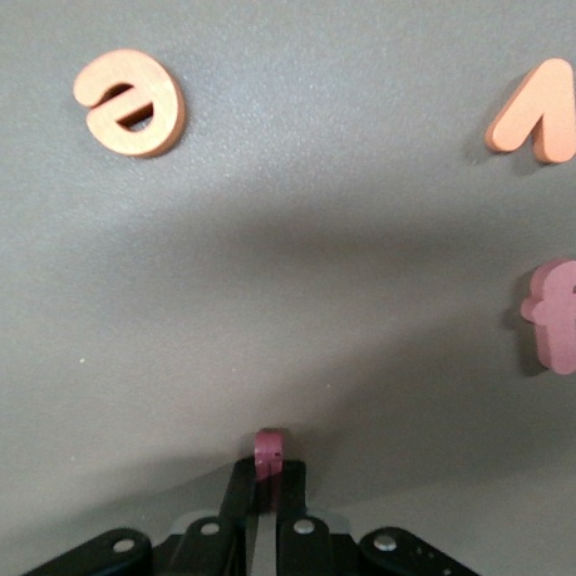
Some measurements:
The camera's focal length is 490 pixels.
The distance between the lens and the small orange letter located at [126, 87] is 12.5cm.
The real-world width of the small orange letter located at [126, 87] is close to 2.5cm.
